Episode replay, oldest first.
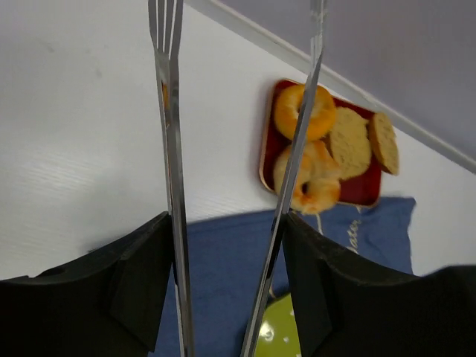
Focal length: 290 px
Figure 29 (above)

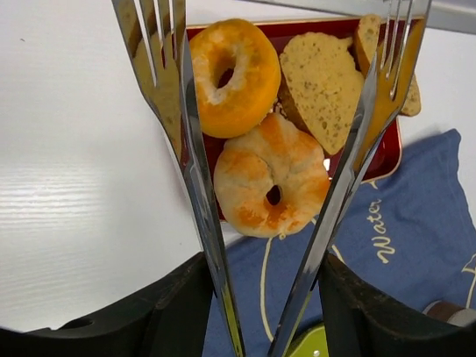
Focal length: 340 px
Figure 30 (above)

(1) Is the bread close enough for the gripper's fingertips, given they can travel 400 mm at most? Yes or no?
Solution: Yes.
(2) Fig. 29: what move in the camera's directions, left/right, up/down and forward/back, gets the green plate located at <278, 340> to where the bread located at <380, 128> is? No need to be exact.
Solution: Right by 175 mm, up by 315 mm, forward by 56 mm.
